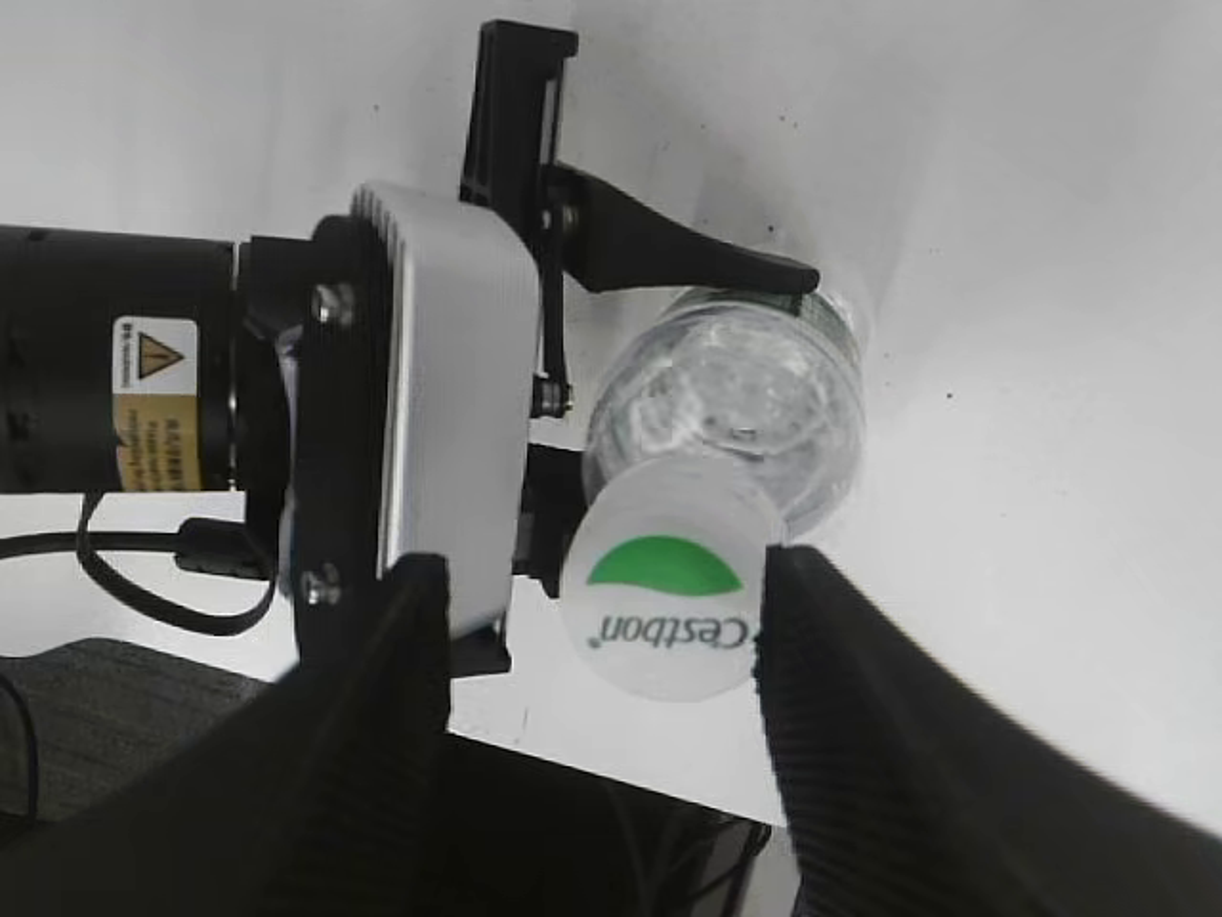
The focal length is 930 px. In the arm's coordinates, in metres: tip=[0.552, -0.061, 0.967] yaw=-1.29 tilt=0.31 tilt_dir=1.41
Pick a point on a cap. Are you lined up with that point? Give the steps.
Cap: pixel (663, 598)
Spot straight below the gripper: (627, 581)
Offset right in the picture ≈ 0.005 m
Offset up in the picture ≈ -0.002 m
Picture right, in the arm's axes = (cos(yaw), sin(yaw)) = (cos(-1.29), sin(-1.29)) = (0.277, -0.961)
Picture up, in the arm's axes = (-sin(yaw), cos(yaw)) = (0.961, 0.277)
Move = offset right × picture right + offset up × picture up = 0.005 × (0.277, -0.961) + (-0.002) × (0.961, 0.277) = (-0.001, -0.005) m
New position = tip + move = (0.552, -0.061) + (-0.001, -0.005) = (0.551, -0.066) m
Length of the move = √((-0.001)² + (-0.005)²) = 0.005 m
Lined up (within 0.02 m)? 0.005 < 0.02, so yes
